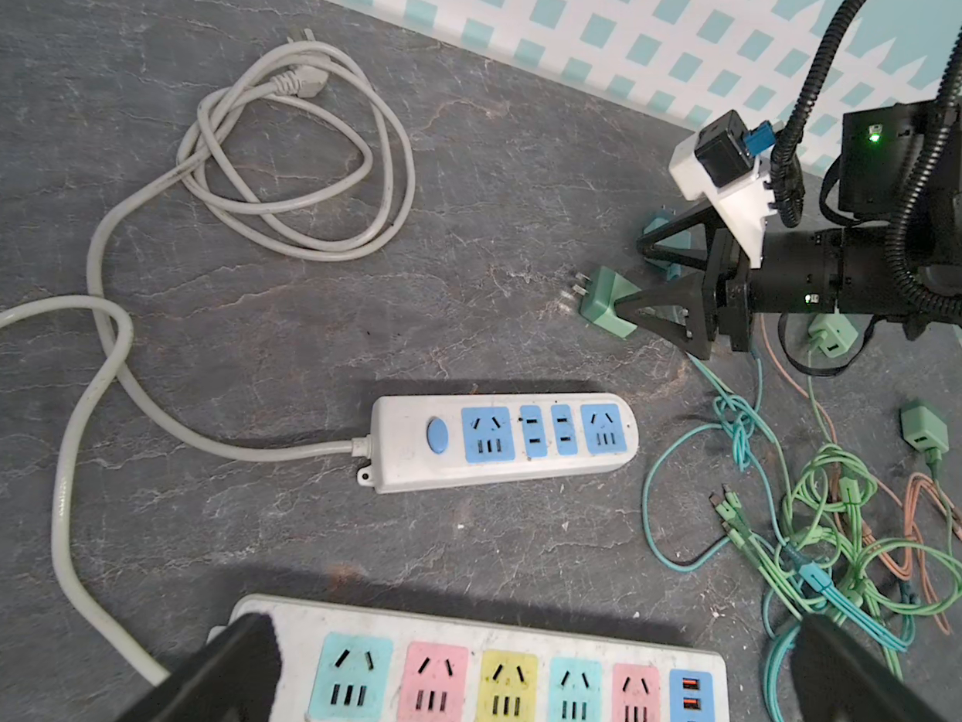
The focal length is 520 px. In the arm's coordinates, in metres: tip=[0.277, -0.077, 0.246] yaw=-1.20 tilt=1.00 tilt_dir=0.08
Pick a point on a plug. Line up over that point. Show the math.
Plug: at (606, 287)
Where the gripper would land: (356, 642)
Gap right in the image ≈ 0.166 m
Gap up in the image ≈ 0.244 m
Image right, in the arm's axes = (cos(yaw), sin(yaw)) = (cos(-1.20), sin(-1.20)) = (0.362, -0.932)
Image up, in the arm's axes = (-sin(yaw), cos(yaw)) = (0.932, 0.362)
Move = gap right × image right + gap up × image up = 0.166 × (0.362, -0.932) + 0.244 × (0.932, 0.362) = (0.287, -0.066) m
Target = tip + move = (0.277, -0.077) + (0.287, -0.066) = (0.564, -0.143) m
Distance to move = √(0.287² + (-0.066)²) = 0.294 m
Lined up before moving (within 0.02 m)? 0.294 ≥ 0.02, so no
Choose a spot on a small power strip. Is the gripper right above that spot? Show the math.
Small power strip: at (447, 441)
Where the gripper would land: (356, 642)
Gap right in the image ≈ 0.039 m
Gap up in the image ≈ 0.103 m
Image right, in the arm's axes = (cos(yaw), sin(yaw)) = (cos(-1.20), sin(-1.20)) = (0.362, -0.932)
Image up, in the arm's axes = (-sin(yaw), cos(yaw)) = (0.932, 0.362)
Move = gap right × image right + gap up × image up = 0.039 × (0.362, -0.932) + 0.103 × (0.932, 0.362) = (0.110, 0.001) m
Target = tip + move = (0.277, -0.077) + (0.110, 0.001) = (0.387, -0.076) m
Distance to move = √(0.110² + 0.001²) = 0.110 m
Lined up (within 0.02 m)? 0.110 ≥ 0.02, so no
